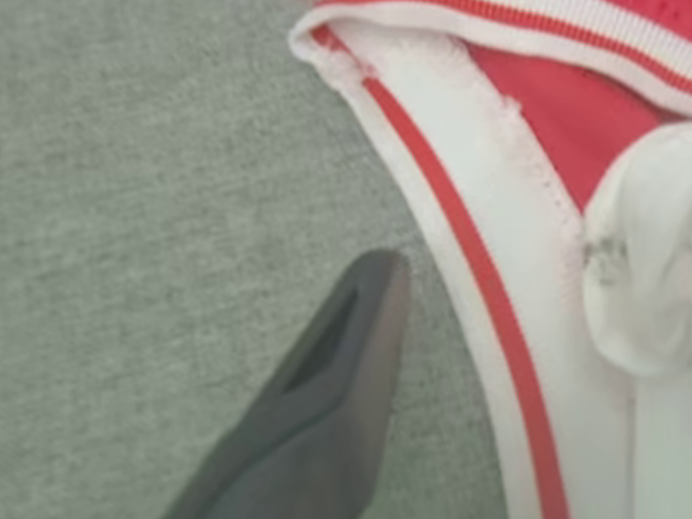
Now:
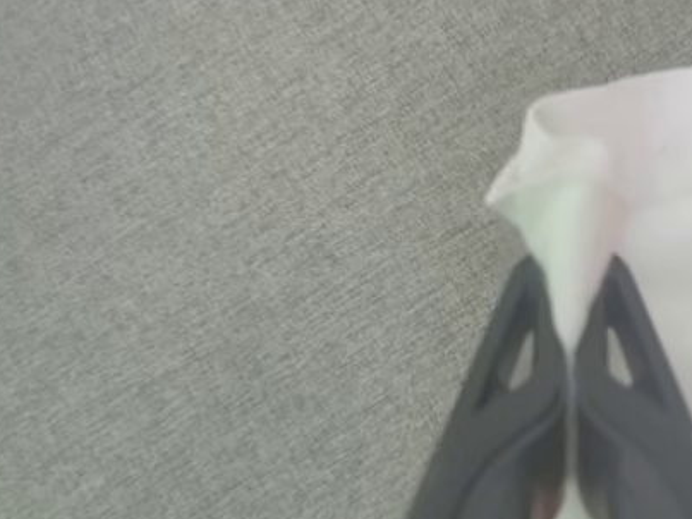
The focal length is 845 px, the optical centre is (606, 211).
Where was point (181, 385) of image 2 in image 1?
out of view
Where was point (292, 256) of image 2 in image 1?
out of view
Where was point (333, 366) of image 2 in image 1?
out of view
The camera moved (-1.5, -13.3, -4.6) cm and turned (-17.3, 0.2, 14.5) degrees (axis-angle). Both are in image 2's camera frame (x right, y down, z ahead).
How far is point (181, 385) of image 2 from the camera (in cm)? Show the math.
In image 1: out of view, so can't triangulate
Estimated depth: about 19.7 cm
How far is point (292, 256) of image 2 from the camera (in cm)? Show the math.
In image 1: out of view, so can't triangulate
Estimated depth: about 20.1 cm
